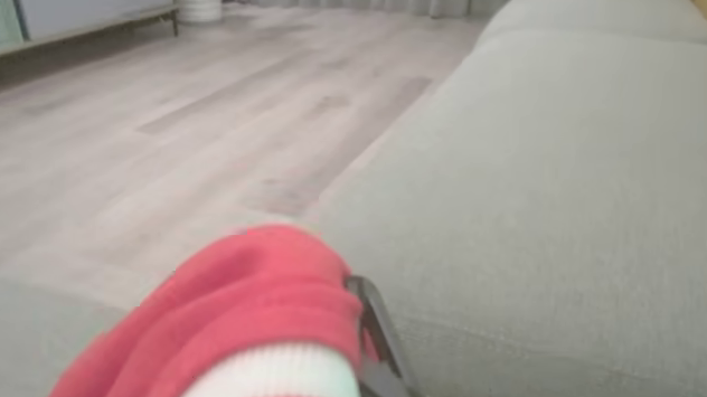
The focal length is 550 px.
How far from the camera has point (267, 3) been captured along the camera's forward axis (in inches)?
151.53

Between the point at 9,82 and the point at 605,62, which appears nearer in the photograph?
the point at 605,62

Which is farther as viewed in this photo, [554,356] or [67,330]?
[554,356]

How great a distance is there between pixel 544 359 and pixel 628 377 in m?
0.055

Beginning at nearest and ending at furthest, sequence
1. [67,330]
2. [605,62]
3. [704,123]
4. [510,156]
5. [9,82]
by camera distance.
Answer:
[67,330] → [510,156] → [704,123] → [605,62] → [9,82]

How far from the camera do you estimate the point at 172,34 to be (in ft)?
9.957

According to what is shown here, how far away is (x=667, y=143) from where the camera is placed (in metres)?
0.664

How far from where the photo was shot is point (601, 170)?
58.8 centimetres

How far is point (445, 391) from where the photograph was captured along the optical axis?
0.416 m

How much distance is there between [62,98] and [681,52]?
1927 millimetres

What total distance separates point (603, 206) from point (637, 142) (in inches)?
7.08

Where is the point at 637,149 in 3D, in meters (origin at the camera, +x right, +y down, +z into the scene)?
(0.316, -0.053, 0.641)

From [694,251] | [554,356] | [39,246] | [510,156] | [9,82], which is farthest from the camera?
[9,82]

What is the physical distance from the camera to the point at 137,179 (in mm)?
1411

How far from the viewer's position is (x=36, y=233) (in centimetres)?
116.9

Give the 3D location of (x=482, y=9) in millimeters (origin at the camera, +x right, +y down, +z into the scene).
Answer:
(752, -1099, 3402)

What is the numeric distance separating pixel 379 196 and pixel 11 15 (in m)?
2.083

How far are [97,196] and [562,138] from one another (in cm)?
109.4

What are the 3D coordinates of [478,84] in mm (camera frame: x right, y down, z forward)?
(196, -178, 906)

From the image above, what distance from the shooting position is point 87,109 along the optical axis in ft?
6.304

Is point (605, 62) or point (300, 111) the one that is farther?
point (300, 111)

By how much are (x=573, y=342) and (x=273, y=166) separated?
117.3 centimetres

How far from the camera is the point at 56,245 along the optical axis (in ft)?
3.699
